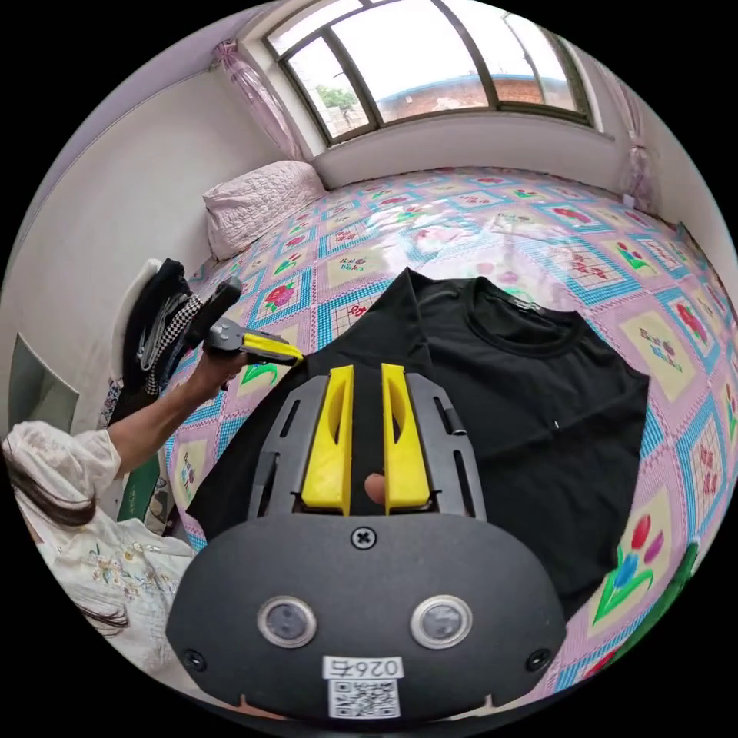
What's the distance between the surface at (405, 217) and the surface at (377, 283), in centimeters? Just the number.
49.5
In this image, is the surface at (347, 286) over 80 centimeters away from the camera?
No.
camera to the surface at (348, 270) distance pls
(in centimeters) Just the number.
68.8
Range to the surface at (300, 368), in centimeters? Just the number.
50.3
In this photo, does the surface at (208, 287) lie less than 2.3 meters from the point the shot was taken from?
Yes.
